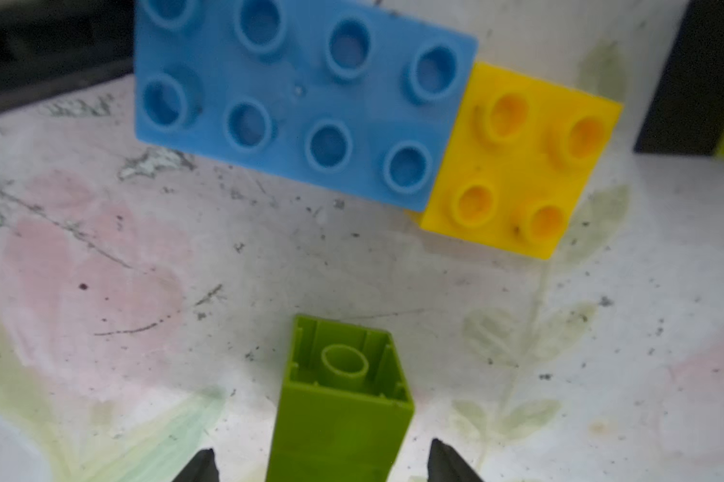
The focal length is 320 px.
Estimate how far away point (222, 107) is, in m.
0.063
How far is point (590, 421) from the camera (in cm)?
11.8
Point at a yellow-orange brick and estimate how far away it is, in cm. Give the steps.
Pixel: (532, 128)
Opposite edges: (451, 136), (581, 191)
Size in pixels = sqrt((581 - 451)^2 + (191 - 136)^2) = 141 px
True size: about 3.1 cm
Depth = focal length * true size / size in pixels = 320 * 3.1 / 141 = 7.0 cm
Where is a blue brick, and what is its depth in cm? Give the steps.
Pixel: (311, 90)
Opposite edges: (135, 42), (453, 123)
Size in pixels = sqrt((453 - 135)^2 + (123 - 42)^2) = 328 px
True size: about 6.2 cm
Depth = focal length * true size / size in pixels = 320 * 6.2 / 328 = 6.0 cm
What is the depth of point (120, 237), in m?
0.095
